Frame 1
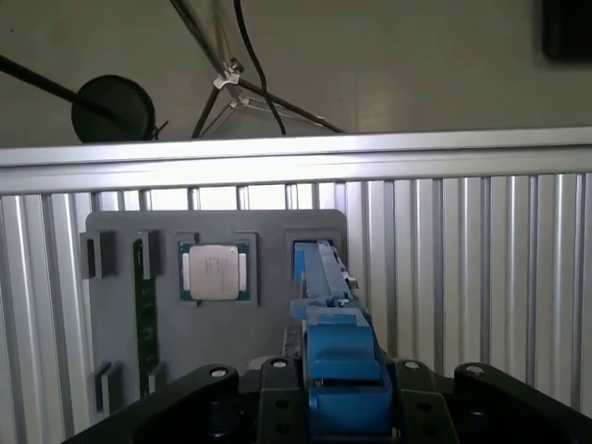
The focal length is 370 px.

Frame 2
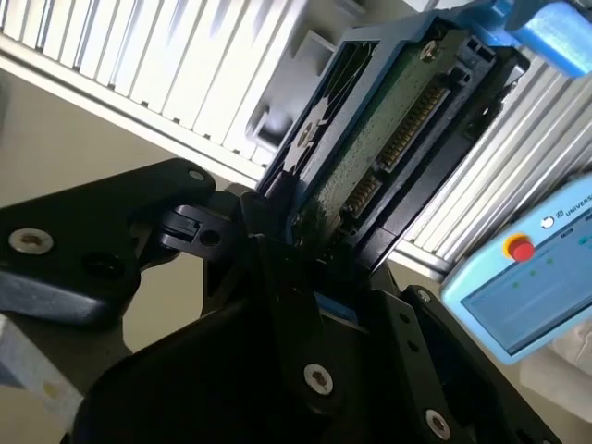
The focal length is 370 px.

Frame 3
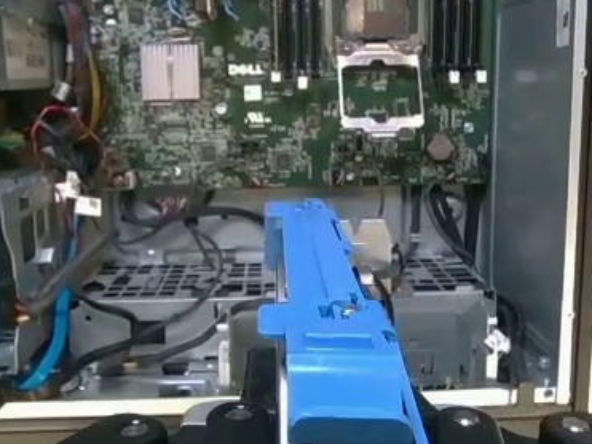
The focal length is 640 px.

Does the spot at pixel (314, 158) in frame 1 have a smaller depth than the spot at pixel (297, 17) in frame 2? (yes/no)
yes

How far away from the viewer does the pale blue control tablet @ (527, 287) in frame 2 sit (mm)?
522 mm

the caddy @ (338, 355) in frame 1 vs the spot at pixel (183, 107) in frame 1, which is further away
the spot at pixel (183, 107) in frame 1

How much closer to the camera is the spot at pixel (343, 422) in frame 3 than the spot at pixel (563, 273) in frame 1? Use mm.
212 mm

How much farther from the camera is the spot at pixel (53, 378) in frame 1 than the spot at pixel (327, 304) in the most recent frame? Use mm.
158 mm

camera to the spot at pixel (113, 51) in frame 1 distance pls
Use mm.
1049 mm

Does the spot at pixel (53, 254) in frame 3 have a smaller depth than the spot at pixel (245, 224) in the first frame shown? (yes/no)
no

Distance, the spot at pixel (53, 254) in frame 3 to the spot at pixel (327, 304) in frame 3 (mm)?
339 mm

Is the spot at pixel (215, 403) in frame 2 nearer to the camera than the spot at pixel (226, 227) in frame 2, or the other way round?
the spot at pixel (215, 403) in frame 2

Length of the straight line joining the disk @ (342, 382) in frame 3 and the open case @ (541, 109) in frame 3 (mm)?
352 mm

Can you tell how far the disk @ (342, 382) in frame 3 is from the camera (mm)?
109 mm

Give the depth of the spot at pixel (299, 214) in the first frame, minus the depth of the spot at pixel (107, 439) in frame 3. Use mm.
192 mm

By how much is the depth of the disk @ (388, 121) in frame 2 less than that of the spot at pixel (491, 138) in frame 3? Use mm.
404 mm

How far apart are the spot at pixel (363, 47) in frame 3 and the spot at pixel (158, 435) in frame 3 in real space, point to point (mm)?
421 mm

